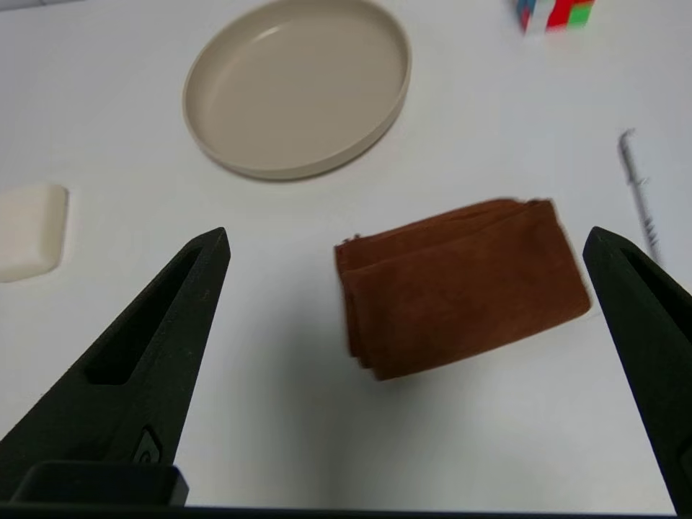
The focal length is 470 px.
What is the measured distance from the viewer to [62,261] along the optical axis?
1.352 ft

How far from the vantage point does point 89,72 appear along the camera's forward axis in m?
0.500

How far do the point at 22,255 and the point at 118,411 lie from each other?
399mm

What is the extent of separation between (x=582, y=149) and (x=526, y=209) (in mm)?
90

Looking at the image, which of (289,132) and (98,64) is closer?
(289,132)

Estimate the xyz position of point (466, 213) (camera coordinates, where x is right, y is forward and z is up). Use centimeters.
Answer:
(8.9, 34.2, 3.4)

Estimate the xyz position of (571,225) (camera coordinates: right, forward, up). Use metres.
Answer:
(0.163, 0.332, 0.025)

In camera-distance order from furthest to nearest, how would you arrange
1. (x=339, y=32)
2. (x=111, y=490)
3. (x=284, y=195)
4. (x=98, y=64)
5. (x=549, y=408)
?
(x=98, y=64) > (x=339, y=32) > (x=284, y=195) > (x=549, y=408) > (x=111, y=490)

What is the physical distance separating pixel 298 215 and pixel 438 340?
0.513ft

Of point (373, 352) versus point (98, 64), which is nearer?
point (373, 352)

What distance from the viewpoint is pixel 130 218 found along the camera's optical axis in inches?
16.34

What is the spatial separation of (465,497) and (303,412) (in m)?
0.116

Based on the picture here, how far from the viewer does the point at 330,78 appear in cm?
42.5

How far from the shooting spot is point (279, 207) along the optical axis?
38.8 centimetres

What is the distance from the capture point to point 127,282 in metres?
0.390

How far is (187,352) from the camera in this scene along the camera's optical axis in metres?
0.099

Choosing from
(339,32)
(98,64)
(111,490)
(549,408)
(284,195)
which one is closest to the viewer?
(111,490)

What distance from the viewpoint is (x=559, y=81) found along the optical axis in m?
0.380

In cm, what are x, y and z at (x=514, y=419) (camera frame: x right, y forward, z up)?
(10.7, 29.2, -10.1)

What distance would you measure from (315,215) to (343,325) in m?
0.095

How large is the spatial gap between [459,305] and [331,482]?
0.140 meters

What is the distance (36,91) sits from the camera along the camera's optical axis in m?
0.505

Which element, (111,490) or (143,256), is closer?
(111,490)
